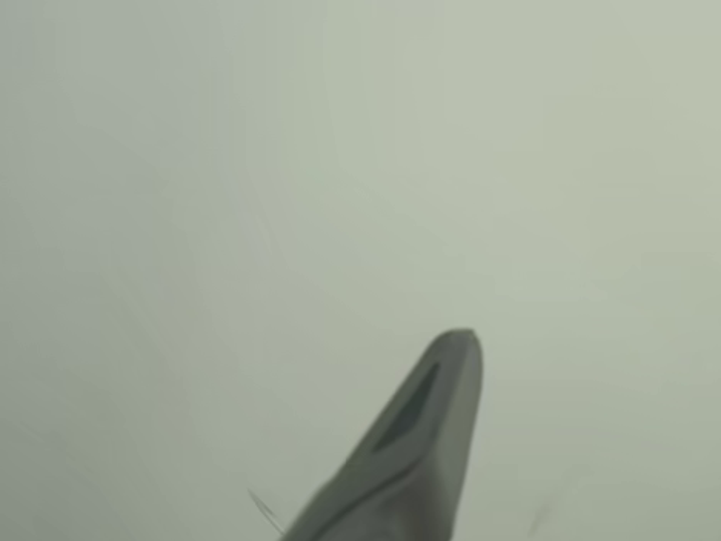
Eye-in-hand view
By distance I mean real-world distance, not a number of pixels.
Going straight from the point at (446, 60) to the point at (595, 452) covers 35 cm.
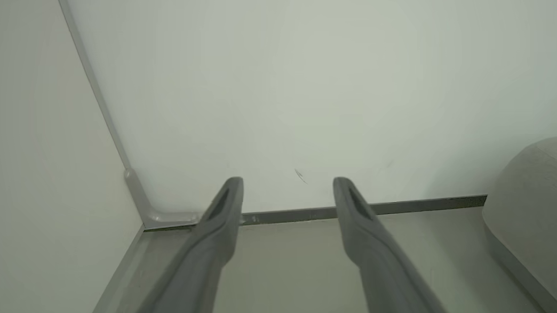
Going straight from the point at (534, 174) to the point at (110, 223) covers 103 cm.
